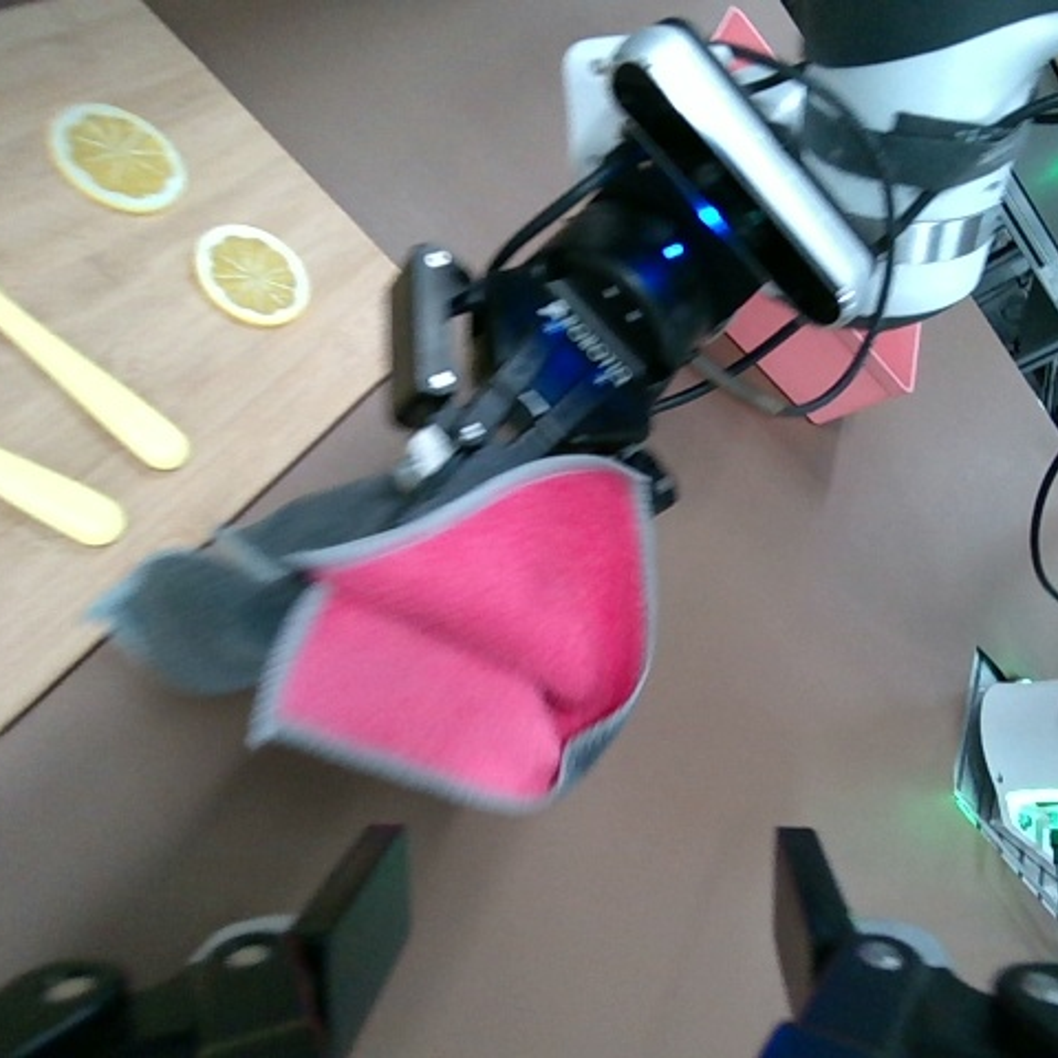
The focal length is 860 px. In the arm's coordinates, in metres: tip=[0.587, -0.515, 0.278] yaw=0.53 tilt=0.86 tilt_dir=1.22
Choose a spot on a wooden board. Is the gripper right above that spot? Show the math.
Wooden board: at (102, 274)
Where the gripper would land: (178, 891)
Gap right in the picture ≈ -0.089 m
Gap up in the picture ≈ 0.275 m
Picture right, in the arm's axes = (cos(yaw), sin(yaw)) = (cos(0.53), sin(0.53)) = (0.863, 0.506)
Picture up, in the arm's axes = (-sin(yaw), cos(yaw)) = (-0.506, 0.863)
Move = gap right × picture right + gap up × picture up = -0.089 × (0.863, 0.506) + 0.275 × (-0.506, 0.863) = (-0.216, 0.192) m
Target = tip + move = (0.587, -0.515) + (-0.216, 0.192) = (0.371, -0.323) m
Length of the move = √((-0.216)² + 0.192²) = 0.289 m
Lined up (within 0.02 m)? 0.289 ≥ 0.02, so no
